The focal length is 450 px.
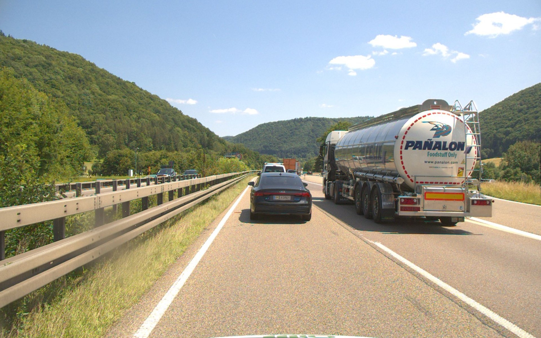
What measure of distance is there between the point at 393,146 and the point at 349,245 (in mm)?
4153

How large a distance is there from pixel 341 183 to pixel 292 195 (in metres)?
8.06

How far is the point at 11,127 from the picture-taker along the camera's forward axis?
45.7 metres

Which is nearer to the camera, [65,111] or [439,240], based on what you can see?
[439,240]

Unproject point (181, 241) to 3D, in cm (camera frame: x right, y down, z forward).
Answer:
(-181, 139, 884)

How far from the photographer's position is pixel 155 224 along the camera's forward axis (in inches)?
332

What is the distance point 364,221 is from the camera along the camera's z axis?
13.6 m

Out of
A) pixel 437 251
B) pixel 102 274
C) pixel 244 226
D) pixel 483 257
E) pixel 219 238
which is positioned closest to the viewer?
pixel 102 274

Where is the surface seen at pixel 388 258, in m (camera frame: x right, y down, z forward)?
(1.98, 1.53, 7.93)

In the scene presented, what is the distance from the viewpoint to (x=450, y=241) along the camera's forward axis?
10.1 metres

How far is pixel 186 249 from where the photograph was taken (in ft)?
27.8

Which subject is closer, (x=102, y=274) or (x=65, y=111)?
(x=102, y=274)

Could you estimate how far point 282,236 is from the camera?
34.3 ft

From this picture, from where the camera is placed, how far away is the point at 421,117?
38.4 feet

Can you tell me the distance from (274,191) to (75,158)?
56298 mm

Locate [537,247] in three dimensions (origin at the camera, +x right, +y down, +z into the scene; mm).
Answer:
(5388, 1590, 9334)

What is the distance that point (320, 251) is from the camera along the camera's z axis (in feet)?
28.0

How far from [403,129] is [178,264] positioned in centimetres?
720

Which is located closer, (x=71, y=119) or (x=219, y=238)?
(x=219, y=238)

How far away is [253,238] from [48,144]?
4828cm

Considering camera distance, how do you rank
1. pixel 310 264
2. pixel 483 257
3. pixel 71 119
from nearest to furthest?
1. pixel 310 264
2. pixel 483 257
3. pixel 71 119

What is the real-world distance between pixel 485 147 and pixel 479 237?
242 cm

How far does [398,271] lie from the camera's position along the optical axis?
6970 mm
